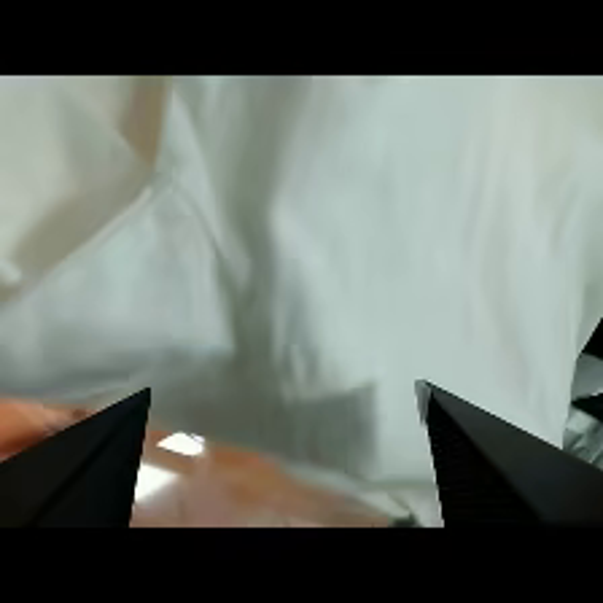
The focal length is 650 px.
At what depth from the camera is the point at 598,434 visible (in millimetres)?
639

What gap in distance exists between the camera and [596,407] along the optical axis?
0.60 meters
